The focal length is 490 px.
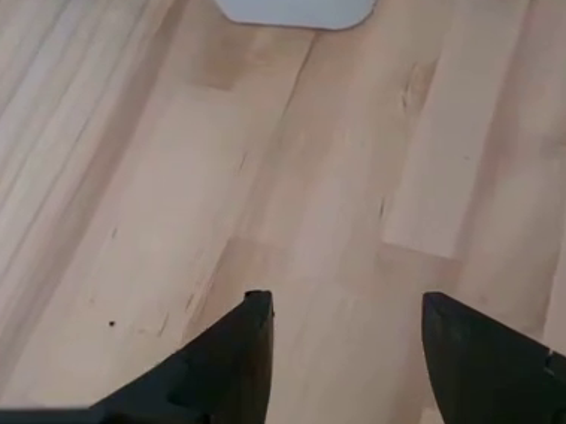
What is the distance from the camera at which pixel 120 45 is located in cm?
41.7

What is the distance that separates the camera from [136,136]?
37.0 cm

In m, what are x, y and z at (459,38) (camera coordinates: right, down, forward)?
(0.117, -0.115, 0.318)

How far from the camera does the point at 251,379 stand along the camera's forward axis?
0.079 m

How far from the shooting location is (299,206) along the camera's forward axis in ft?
0.999

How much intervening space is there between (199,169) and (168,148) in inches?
1.34

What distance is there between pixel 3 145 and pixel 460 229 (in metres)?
0.367

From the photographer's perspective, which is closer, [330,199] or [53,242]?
[330,199]

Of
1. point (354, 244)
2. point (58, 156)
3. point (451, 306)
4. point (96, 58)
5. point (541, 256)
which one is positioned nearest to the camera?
point (451, 306)

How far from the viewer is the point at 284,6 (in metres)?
0.345

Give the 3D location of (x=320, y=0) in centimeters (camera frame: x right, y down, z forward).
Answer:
(2.5, -14.0, 32.6)

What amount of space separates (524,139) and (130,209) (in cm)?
26.0

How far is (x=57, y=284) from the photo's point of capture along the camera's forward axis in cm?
33.8

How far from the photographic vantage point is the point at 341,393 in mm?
252

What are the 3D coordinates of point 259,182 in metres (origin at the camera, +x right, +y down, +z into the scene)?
(-0.015, -0.019, 0.320)

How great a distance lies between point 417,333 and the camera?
0.252 metres

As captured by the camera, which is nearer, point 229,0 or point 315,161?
point 315,161

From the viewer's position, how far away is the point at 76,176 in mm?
373

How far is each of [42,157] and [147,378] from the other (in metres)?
0.374

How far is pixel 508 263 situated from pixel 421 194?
62 millimetres

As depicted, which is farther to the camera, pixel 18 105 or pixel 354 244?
pixel 18 105

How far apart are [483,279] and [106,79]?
327 millimetres

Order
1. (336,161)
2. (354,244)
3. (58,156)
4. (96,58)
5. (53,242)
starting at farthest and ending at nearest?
(96,58), (58,156), (53,242), (336,161), (354,244)
